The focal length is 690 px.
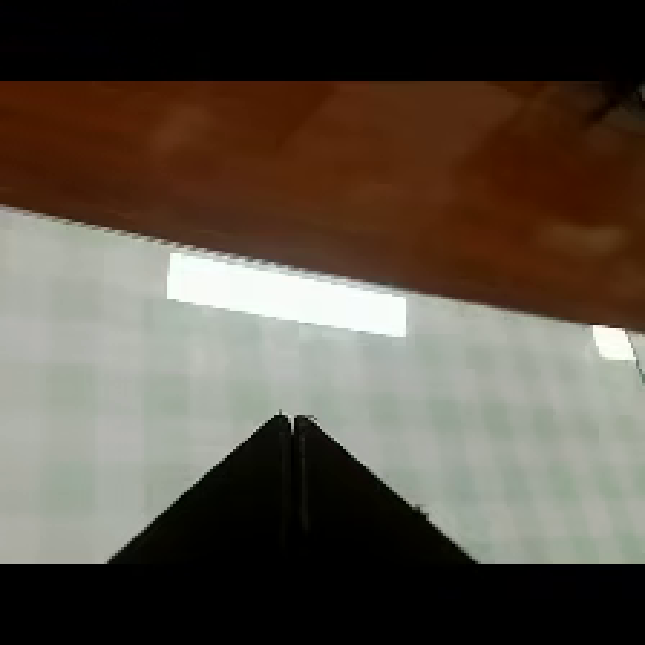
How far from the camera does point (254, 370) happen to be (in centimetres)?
61.7

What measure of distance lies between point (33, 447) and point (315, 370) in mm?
264

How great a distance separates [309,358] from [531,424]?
0.288 m

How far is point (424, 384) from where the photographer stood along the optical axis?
2.359ft

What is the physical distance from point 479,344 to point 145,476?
0.432m

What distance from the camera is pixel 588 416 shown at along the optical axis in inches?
32.94

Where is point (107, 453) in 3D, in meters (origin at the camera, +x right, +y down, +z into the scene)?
(-0.144, 0.089, 0.515)

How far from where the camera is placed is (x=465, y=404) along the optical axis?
0.737 m

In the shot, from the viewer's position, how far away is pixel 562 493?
749 millimetres

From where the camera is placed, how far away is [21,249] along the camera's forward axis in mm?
551

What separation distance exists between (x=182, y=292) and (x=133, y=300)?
0.048 metres

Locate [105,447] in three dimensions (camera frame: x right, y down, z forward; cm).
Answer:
(-14.6, 8.5, 51.6)

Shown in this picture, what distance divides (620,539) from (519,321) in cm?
27.3

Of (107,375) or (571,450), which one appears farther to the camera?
(571,450)

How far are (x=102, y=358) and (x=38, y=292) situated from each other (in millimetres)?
71

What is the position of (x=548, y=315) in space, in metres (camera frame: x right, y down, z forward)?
(0.325, -0.024, 0.906)

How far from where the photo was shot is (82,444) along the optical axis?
50.8cm

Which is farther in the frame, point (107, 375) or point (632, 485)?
point (632, 485)

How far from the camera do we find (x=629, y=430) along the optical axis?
865mm

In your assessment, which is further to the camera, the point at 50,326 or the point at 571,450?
the point at 571,450

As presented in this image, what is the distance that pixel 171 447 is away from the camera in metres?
0.543
